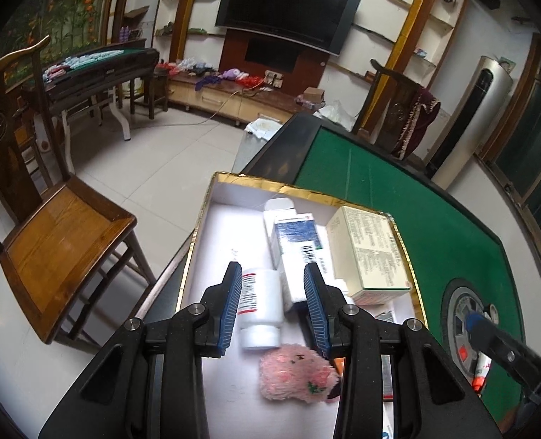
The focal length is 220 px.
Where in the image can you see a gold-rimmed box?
(200, 230)

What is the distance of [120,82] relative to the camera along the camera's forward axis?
2.894 ft

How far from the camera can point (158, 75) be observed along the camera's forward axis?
124.8cm

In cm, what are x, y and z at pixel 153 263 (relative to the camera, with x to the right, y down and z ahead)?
(-54.9, 20.9, 90.4)

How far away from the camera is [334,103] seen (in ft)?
5.61

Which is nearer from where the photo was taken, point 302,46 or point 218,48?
point 302,46

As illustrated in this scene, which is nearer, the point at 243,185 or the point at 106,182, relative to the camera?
the point at 243,185

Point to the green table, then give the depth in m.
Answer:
(397, 206), 0.361 m

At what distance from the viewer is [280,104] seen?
5.430 feet

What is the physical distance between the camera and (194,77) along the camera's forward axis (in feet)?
5.61

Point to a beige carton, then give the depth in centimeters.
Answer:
(369, 252), 19.7 centimeters

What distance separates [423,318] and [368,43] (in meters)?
2.13

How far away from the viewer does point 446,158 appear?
136.4cm

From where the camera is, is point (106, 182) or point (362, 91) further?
point (362, 91)

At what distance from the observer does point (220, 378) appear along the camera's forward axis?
0.418 ft

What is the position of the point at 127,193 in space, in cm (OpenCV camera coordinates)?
(-85.6, -15.2, 110.3)

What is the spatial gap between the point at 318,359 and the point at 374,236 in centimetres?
14.0

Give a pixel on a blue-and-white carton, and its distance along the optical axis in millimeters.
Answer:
(295,241), 169 millimeters

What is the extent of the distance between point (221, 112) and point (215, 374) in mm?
2033

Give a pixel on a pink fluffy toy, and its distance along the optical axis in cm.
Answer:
[295, 375], 11.7 cm

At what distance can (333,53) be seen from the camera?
1.41 meters

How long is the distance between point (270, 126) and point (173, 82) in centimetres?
132.1

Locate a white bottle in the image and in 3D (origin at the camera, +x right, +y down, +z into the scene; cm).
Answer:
(260, 304), at (-0.7, 5.8, 14.2)
